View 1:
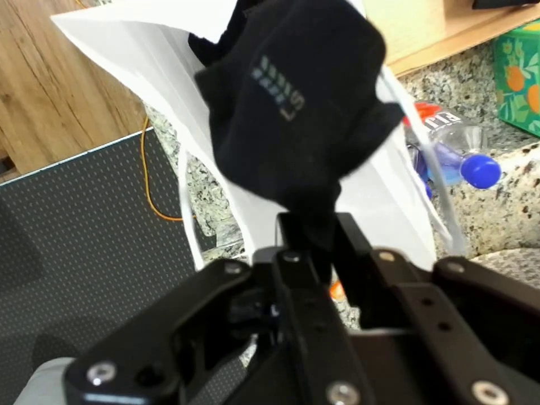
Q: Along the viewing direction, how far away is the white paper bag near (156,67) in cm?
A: Approx. 20.3 cm.
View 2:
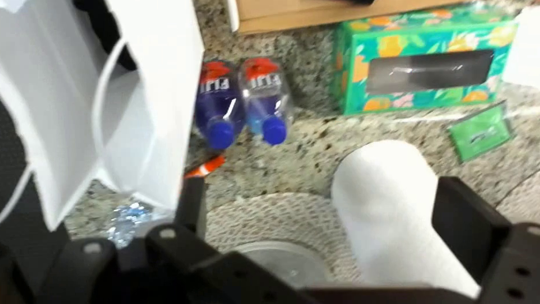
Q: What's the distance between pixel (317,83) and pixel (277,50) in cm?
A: Approx. 8.9 cm.
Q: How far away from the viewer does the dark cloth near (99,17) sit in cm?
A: Approx. 55.0 cm.
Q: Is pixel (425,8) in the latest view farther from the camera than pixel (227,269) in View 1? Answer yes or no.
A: Yes.
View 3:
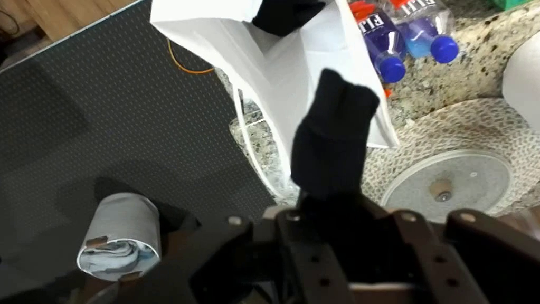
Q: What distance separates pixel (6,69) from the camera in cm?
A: Approx. 151.0 cm.
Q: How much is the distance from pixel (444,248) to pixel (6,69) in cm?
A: Approx. 181.4 cm.
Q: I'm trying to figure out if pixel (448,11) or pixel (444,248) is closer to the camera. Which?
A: Pixel (444,248).
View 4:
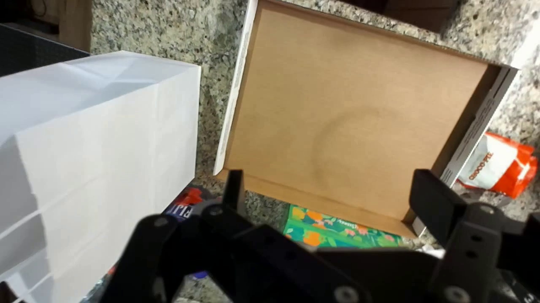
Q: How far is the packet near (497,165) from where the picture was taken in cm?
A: Approx. 48.8 cm.
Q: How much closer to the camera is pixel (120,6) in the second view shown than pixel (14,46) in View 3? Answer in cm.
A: 117.2 cm.
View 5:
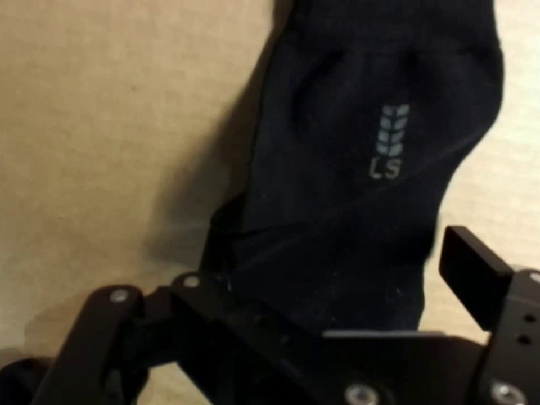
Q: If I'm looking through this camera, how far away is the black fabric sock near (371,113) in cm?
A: Approx. 13.9 cm.
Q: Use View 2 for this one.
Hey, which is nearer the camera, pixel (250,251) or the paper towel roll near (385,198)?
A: The paper towel roll near (385,198).
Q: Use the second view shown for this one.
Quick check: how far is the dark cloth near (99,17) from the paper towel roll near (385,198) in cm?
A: Approx. 44.1 cm.
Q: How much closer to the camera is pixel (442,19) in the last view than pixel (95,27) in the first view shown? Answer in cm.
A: 4.9 cm.
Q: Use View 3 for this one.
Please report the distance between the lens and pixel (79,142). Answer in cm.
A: Approx. 176.8 cm.
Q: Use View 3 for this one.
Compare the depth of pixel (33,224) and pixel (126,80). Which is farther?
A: Pixel (33,224).
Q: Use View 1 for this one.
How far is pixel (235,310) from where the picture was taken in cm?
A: Approx. 11.8 cm.
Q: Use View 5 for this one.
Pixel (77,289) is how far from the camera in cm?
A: Approx. 15.9 cm.
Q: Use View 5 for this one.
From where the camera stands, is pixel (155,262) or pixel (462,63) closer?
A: Pixel (462,63).
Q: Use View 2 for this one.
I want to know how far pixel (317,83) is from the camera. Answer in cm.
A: Approx. 69.0 cm.
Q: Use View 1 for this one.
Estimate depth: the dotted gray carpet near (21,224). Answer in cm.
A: Approx. 146.0 cm.
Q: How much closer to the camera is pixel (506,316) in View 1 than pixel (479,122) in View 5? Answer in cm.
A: 3.1 cm.
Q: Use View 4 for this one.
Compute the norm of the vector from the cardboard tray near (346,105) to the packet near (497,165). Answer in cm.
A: Approx. 25.3 cm.
